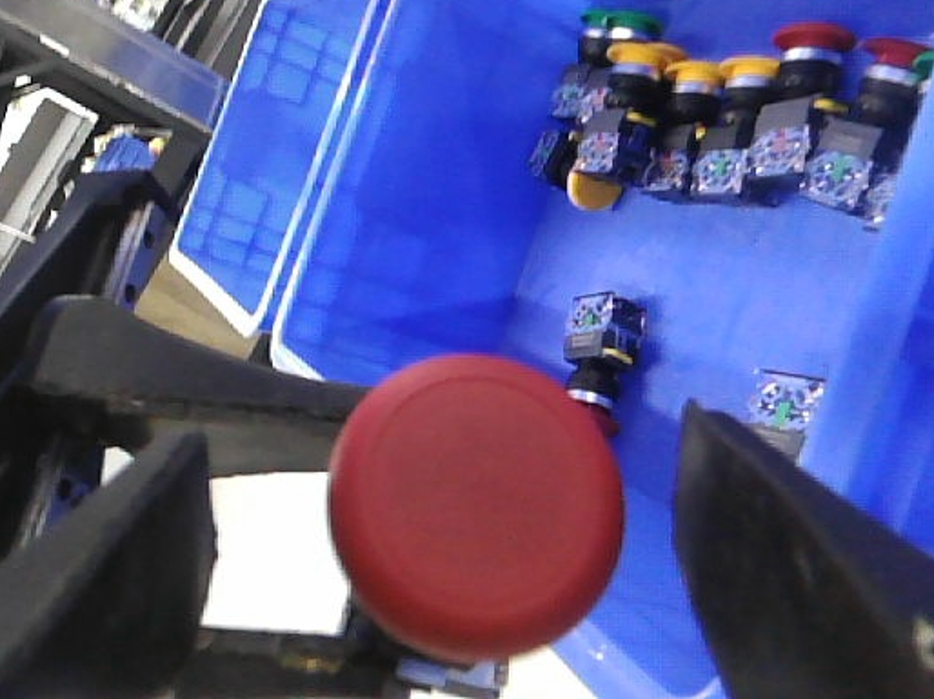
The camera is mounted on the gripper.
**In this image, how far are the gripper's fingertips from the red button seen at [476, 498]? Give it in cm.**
0.8 cm

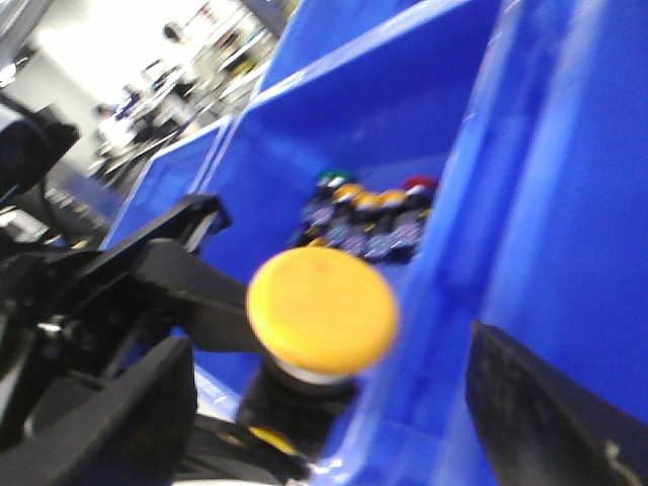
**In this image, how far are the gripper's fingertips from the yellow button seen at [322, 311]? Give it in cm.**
1.4 cm

